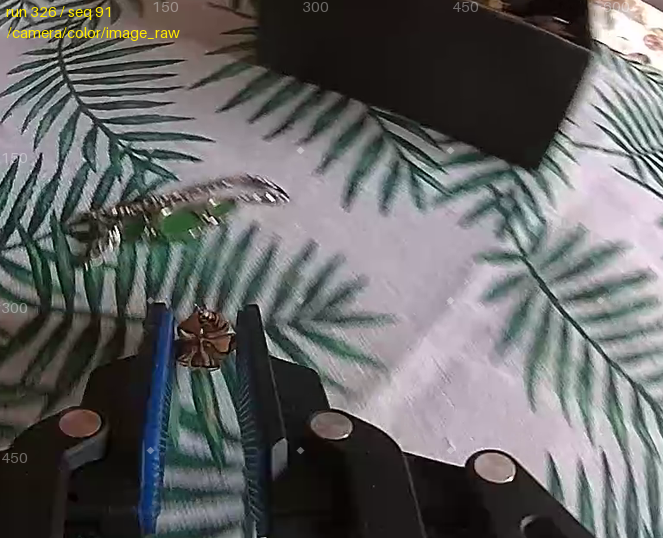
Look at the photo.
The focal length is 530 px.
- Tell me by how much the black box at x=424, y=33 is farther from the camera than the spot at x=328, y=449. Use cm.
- Close to 8.8 cm.
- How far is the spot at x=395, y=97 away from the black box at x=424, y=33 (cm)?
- Looks like 3.2 cm.
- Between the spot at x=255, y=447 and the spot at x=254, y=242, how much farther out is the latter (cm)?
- Something like 7.6 cm.
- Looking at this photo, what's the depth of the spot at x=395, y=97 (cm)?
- It's roughly 19.5 cm from the lens.
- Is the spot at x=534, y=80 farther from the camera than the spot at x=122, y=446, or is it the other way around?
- The spot at x=534, y=80 lies farther out.
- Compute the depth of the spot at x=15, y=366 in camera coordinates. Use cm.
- That's 12.3 cm.
